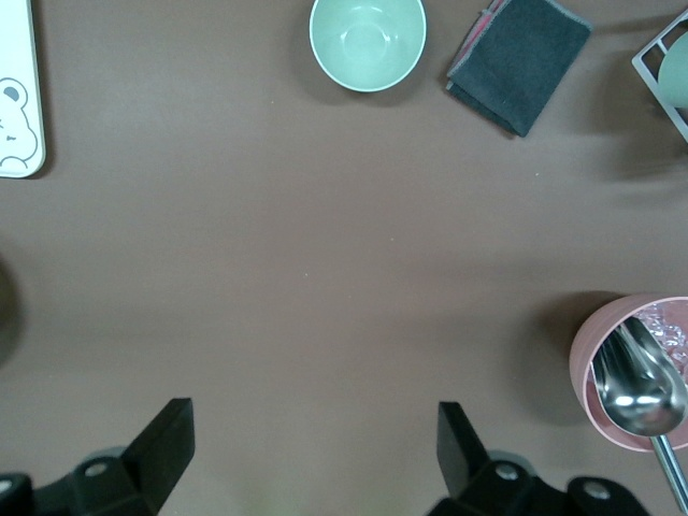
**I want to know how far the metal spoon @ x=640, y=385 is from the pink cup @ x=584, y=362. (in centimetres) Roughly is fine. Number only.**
9

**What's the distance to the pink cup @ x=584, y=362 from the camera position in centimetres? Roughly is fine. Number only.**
49

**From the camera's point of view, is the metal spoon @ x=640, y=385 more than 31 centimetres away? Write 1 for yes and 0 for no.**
1

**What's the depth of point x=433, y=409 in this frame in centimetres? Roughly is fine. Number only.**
58

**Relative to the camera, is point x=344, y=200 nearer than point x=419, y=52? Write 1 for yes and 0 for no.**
0

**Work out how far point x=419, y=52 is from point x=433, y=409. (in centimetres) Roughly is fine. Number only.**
45

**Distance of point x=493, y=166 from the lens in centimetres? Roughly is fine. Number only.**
51

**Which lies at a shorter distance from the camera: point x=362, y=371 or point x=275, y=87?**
point x=275, y=87

